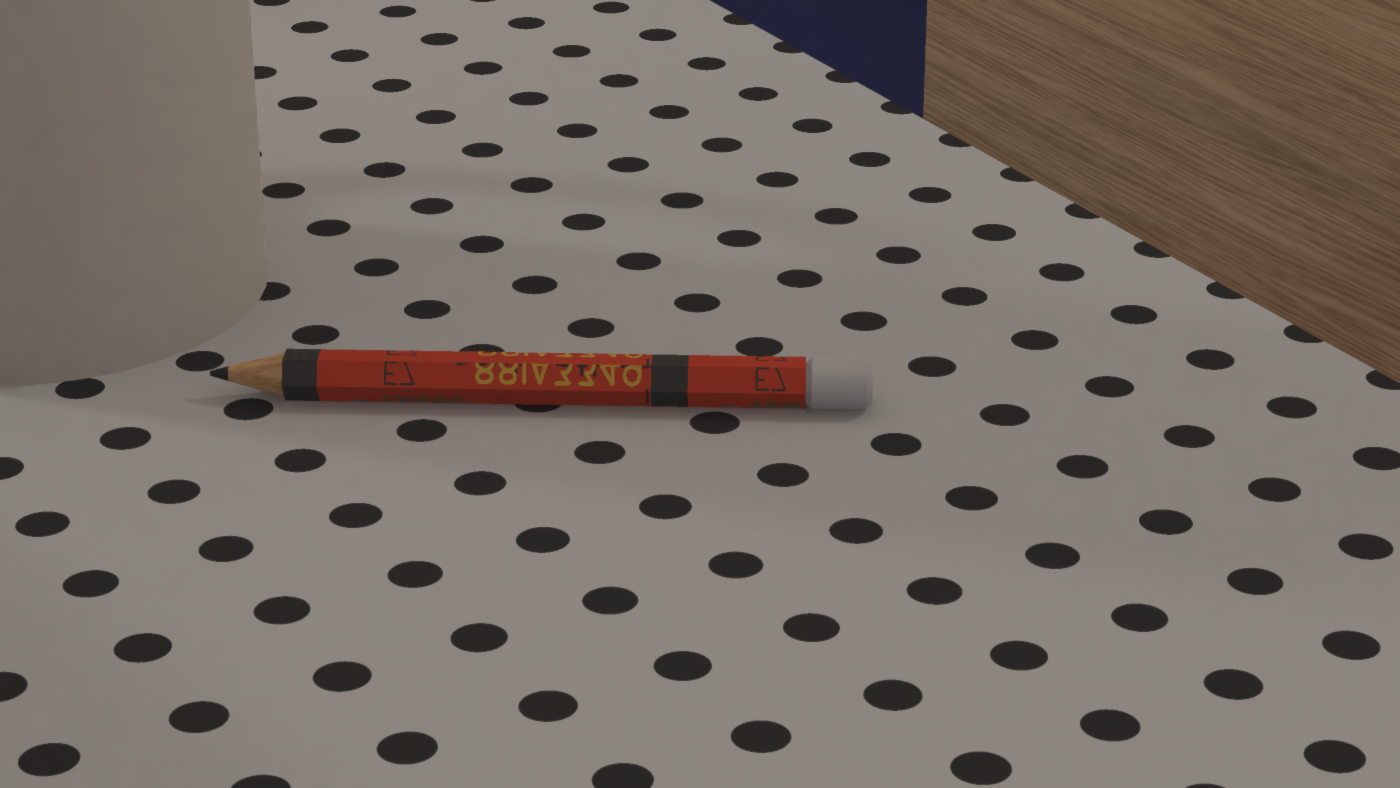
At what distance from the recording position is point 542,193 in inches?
23.27

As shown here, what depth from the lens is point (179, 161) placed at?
0.513 metres

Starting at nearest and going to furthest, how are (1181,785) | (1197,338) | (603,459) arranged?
(1181,785), (603,459), (1197,338)

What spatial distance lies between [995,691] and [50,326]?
0.588 ft

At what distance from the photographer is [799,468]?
48.7 cm

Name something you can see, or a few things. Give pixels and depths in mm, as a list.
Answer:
- pencil [559,378]: 503 mm

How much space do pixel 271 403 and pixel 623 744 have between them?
0.121 m

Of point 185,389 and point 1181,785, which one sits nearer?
point 1181,785

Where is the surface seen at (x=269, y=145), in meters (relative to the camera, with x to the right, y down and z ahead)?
(-0.086, -0.050, 0.614)

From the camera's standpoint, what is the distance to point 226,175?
1.722 ft

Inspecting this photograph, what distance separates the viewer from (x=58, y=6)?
489mm

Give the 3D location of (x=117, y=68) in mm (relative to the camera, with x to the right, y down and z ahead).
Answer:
(-95, -53, 498)

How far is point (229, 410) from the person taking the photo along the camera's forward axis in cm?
50.6

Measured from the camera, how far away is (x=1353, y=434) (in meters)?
0.498

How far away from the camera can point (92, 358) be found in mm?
516

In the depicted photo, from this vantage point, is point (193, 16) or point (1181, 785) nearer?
point (1181, 785)

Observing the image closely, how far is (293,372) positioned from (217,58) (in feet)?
0.183

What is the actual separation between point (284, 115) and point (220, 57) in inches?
4.43
